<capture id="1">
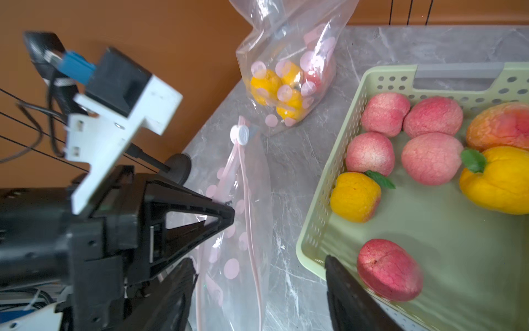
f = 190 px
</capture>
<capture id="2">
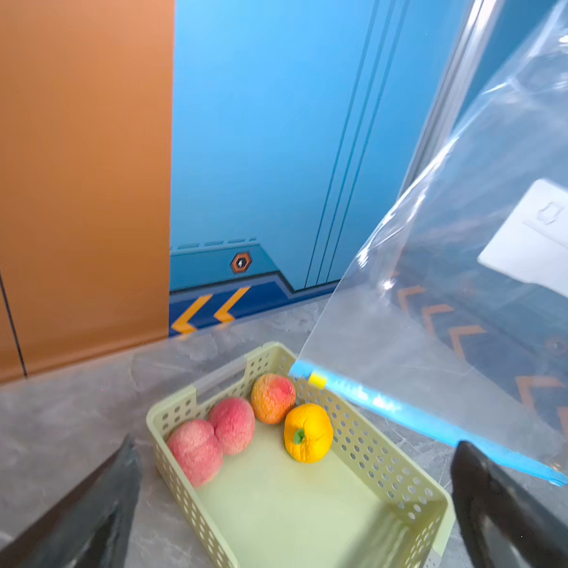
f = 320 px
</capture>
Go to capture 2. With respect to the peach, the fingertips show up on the right side of the frame.
